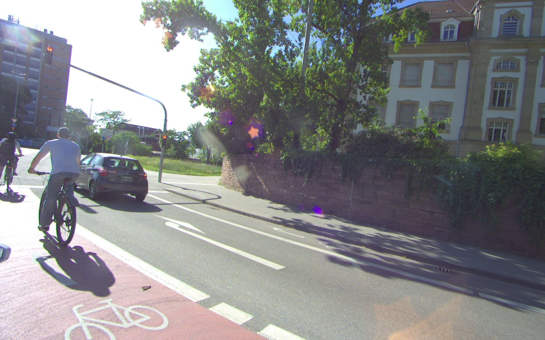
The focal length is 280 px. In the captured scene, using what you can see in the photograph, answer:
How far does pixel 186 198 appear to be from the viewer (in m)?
13.1

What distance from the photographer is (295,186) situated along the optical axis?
13432mm

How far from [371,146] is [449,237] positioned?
402 cm

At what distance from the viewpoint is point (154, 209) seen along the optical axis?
8844 millimetres

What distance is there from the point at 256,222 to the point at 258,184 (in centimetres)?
673

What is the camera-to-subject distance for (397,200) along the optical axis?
10074mm

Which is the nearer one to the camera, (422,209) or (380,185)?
(422,209)

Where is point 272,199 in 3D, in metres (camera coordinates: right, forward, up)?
(-0.10, 14.81, -1.13)

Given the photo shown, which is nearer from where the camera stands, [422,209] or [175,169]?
[422,209]

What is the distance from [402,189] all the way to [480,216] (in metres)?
2.35

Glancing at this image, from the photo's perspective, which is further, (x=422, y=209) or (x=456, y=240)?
(x=422, y=209)

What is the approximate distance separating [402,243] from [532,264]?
10.2ft

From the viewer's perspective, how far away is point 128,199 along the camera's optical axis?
33.4 ft

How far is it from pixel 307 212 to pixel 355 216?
7.01ft

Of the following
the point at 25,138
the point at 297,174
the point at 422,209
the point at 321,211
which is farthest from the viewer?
the point at 25,138

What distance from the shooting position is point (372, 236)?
865 centimetres

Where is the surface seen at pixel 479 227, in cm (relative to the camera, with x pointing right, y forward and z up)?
(632, 858, -148)

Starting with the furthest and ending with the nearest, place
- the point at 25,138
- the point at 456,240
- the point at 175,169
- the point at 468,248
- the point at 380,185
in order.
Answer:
the point at 25,138 → the point at 175,169 → the point at 380,185 → the point at 456,240 → the point at 468,248

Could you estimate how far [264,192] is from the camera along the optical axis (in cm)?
1545

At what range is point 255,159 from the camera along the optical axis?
54.1 feet

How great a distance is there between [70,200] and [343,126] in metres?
15.0

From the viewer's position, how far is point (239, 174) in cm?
1832

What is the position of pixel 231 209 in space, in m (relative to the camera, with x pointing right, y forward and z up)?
(-1.65, 10.99, -1.22)
